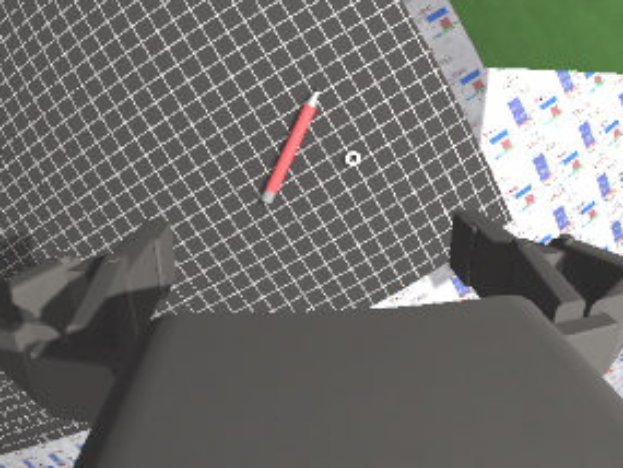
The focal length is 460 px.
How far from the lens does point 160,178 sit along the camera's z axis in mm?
439

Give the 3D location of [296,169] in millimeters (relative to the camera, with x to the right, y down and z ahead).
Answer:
(-15, -63, 444)

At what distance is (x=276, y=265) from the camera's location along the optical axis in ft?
1.572

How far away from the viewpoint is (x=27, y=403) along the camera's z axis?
0.545m

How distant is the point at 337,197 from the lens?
1.498 feet

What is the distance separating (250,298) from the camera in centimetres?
49.1

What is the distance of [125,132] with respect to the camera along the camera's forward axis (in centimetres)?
42.1

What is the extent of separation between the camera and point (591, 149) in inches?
49.05

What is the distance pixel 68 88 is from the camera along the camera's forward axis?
0.401 metres

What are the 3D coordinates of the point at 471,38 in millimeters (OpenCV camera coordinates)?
(438, -504, 1098)
